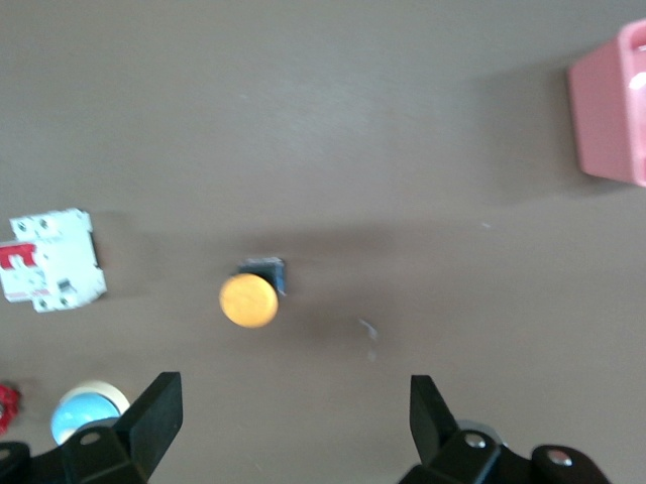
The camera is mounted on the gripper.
What's the camera depth reading for the round-capped yellow button at (x=248, y=299)? About 281 millimeters.
What's the camera depth reading for the spot at (x=26, y=46)? About 324 millimeters.
What's the camera depth reading for the spot at (x=535, y=339)? About 367 millimeters.
What's the camera depth reading for the spot at (x=66, y=129)? About 336 millimeters.
What's the camera depth reading for the spot at (x=134, y=317)? About 366 millimeters.
What's the camera depth reading for the spot at (x=609, y=46)? About 268 millimeters.
